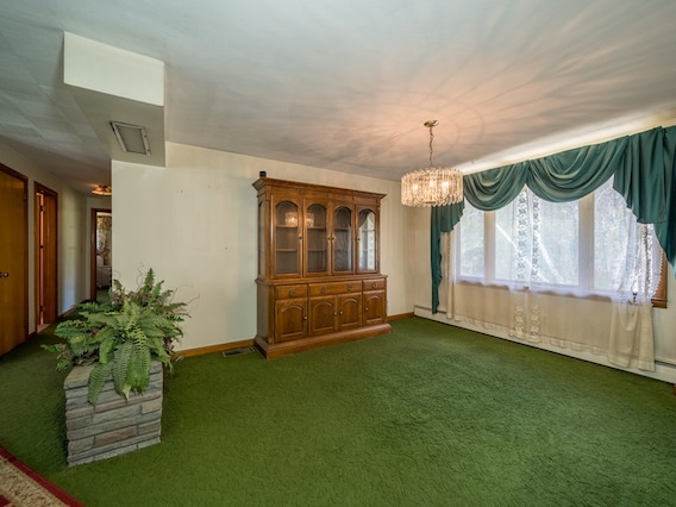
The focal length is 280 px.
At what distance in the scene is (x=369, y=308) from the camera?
4041mm

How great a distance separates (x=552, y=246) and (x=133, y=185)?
4.88 m

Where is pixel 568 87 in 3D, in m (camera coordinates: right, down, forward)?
(1.68, -1.22, 2.18)

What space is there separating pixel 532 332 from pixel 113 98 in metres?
4.73

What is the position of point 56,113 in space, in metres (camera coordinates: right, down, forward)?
(-2.46, -1.22, 2.30)

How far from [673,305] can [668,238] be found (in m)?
0.62

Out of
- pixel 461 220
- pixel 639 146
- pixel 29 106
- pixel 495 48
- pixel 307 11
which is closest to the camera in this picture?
pixel 307 11

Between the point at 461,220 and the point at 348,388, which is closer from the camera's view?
the point at 348,388

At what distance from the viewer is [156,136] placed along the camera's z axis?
7.29 feet

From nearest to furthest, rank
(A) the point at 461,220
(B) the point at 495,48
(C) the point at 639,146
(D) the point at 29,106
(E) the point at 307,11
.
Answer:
(E) the point at 307,11
(B) the point at 495,48
(D) the point at 29,106
(C) the point at 639,146
(A) the point at 461,220

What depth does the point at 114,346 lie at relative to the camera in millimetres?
1605

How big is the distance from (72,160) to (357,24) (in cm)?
406

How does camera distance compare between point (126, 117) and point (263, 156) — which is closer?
point (126, 117)

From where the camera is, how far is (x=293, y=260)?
3568mm

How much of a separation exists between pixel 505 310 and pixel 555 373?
3.67ft

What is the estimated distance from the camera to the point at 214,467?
1.57 meters

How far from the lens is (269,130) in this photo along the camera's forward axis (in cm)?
281

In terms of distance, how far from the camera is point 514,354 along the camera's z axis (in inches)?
137

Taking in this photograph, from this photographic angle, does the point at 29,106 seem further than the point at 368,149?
No

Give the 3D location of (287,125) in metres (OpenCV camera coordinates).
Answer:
(-0.51, -1.25, 2.71)

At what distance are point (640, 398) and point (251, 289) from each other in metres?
3.89

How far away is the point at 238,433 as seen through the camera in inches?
72.9

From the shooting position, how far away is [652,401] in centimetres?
246
